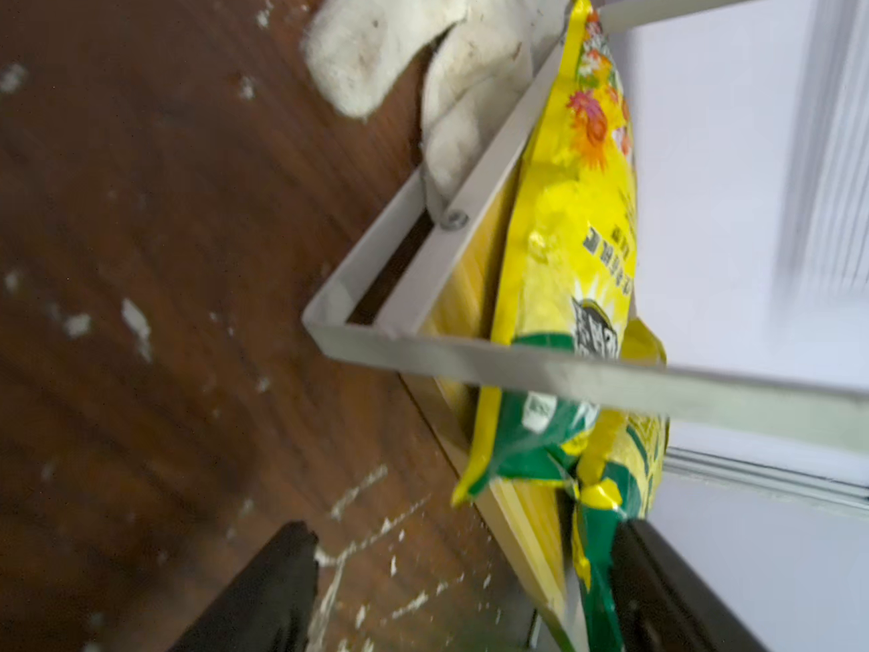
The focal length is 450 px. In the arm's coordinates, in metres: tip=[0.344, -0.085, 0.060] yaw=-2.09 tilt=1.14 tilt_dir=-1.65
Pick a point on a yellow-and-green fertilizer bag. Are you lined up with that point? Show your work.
Yellow-and-green fertilizer bag: pixel (570, 236)
Where the gripper would land if lowered straight down: (298, 491)
Error right in the image ≈ 0.055 m
Error up in the image ≈ 0.063 m
Image right, in the arm's axes = (cos(yaw), sin(yaw)) = (cos(-2.09), sin(-2.09)) = (-0.496, -0.868)
Image up, in the arm's axes = (-sin(yaw), cos(yaw)) = (0.868, -0.496)
Move = error right × image right + error up × image up = 0.055 × (-0.496, -0.868) + 0.063 × (0.868, -0.496) = (0.027, -0.079) m
Target = tip + move = (0.344, -0.085) + (0.027, -0.079) = (0.371, -0.164) m
Distance to move = √(0.027² + (-0.079)²) = 0.083 m
Lined up (within 0.02 m)? 0.083 ≥ 0.02, so no
